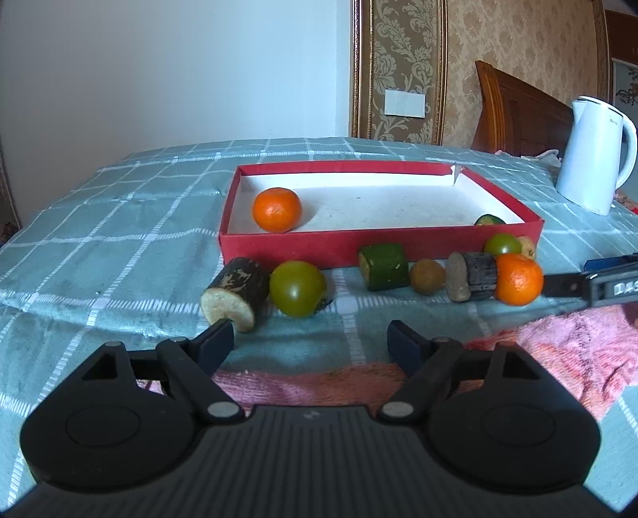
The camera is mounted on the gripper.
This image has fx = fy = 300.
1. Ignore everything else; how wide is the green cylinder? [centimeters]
3.2cm
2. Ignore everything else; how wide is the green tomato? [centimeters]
3.3cm
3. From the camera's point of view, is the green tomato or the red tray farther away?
the red tray
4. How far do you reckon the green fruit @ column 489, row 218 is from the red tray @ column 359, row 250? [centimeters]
14.3cm
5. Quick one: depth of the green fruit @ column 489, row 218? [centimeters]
24.2cm
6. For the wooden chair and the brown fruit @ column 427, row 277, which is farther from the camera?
the wooden chair
